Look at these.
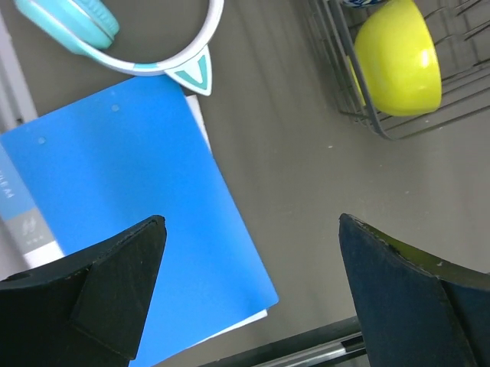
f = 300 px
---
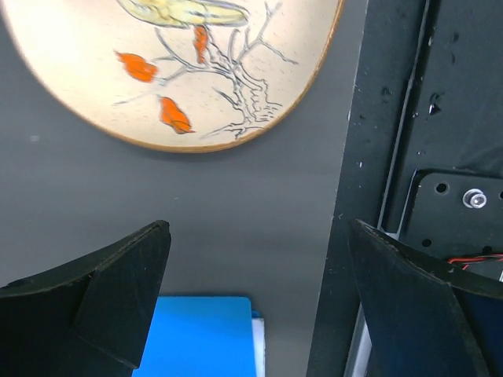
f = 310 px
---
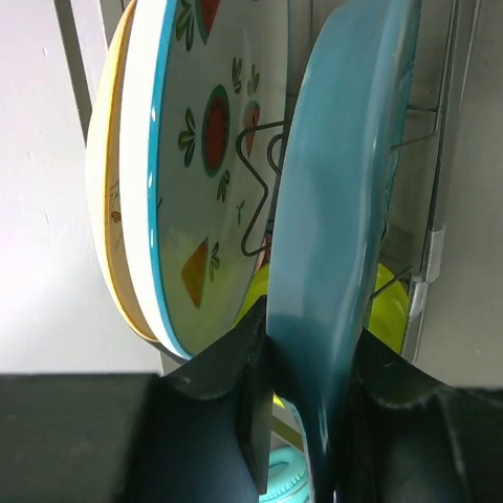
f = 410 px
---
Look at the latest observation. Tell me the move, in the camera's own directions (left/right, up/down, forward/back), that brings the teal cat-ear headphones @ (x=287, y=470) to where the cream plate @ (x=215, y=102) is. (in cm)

2.4 cm to the left; 29.1 cm up; 24.4 cm back

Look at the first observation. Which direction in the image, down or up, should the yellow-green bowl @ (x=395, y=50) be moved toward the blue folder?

down

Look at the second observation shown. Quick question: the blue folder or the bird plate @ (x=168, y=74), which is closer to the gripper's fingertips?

the bird plate

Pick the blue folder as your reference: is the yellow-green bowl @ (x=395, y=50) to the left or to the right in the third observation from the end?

right

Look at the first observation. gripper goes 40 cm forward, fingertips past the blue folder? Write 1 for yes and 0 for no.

1

